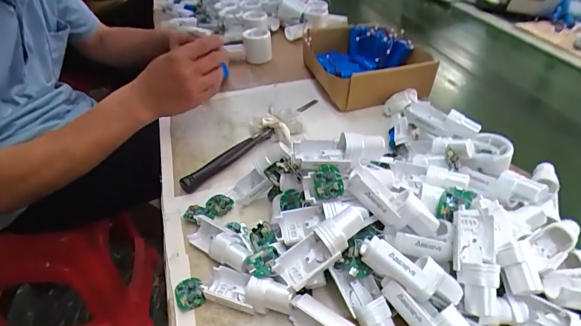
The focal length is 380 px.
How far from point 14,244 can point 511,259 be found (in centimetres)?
86.5

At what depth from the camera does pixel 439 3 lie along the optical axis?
1.224 meters

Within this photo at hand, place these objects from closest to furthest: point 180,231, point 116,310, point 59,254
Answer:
1. point 180,231
2. point 59,254
3. point 116,310

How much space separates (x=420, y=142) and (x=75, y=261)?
74.3 centimetres

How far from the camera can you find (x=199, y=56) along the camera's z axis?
567 millimetres

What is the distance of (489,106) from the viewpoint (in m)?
1.394

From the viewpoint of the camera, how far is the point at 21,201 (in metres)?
0.527

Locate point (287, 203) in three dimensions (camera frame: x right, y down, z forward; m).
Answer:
(-0.003, 0.044, 0.408)

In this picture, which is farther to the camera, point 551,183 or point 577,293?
point 551,183

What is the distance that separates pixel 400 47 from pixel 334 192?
49.7 centimetres

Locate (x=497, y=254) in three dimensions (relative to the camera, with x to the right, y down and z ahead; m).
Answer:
(0.186, 0.082, 0.337)

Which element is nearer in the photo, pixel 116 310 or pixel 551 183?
pixel 551 183

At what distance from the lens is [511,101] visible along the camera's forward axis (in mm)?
1337

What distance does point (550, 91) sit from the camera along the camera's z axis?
1239 millimetres

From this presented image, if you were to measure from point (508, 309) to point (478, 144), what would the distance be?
0.229 metres

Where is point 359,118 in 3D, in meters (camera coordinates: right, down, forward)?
(0.120, -0.077, 0.649)

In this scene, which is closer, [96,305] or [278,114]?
[278,114]

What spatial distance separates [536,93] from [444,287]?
120.1cm

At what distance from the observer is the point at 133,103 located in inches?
20.86

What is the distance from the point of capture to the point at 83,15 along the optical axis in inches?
33.07

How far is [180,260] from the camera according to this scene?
42.4cm

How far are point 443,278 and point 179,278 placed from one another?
263 millimetres

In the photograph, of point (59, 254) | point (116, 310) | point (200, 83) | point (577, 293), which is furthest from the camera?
point (116, 310)
